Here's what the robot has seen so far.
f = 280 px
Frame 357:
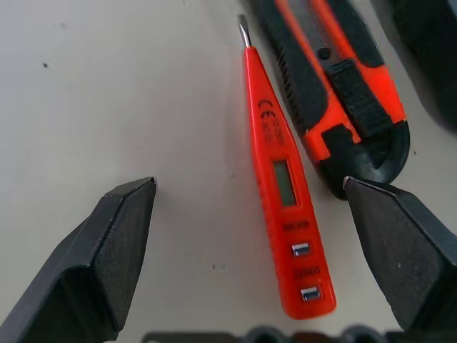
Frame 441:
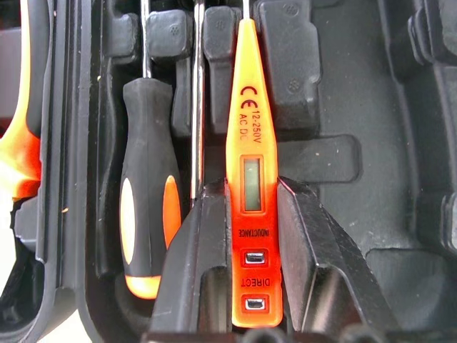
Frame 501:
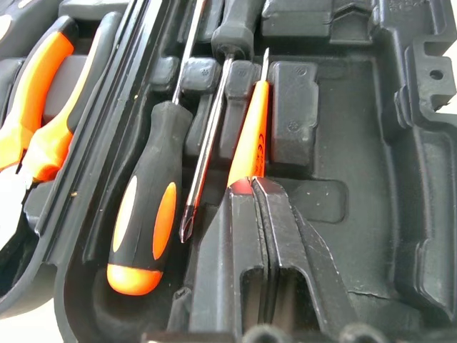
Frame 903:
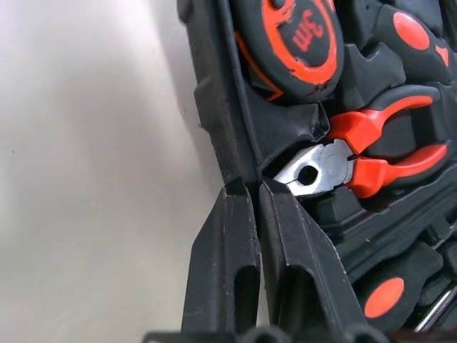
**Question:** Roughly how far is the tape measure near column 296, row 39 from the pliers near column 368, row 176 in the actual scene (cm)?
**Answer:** Around 6.5 cm.

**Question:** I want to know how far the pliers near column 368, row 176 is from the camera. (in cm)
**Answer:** Around 12.1 cm.

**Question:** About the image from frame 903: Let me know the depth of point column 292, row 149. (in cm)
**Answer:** Around 11.3 cm.

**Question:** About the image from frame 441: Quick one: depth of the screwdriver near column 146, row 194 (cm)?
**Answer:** Around 10.1 cm.

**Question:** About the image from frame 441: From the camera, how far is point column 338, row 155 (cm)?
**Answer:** Around 11.2 cm.

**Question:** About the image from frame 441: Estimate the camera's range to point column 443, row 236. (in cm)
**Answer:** Around 9.1 cm.

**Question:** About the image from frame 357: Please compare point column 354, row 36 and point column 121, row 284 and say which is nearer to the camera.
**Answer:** Point column 121, row 284.

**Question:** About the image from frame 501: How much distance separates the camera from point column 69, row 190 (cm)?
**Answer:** Around 11.5 cm.

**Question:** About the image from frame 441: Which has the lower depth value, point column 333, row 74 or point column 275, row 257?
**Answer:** Point column 275, row 257.

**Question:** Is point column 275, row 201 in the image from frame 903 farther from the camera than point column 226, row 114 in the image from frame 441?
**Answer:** No.

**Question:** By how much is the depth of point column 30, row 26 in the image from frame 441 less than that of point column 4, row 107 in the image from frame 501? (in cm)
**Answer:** 3.0 cm.

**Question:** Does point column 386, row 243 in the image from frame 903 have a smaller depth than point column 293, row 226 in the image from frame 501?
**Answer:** No.

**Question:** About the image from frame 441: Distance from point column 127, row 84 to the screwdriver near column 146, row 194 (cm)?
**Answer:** Around 4.4 cm.

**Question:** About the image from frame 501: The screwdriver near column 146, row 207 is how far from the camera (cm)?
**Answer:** Around 11.0 cm.

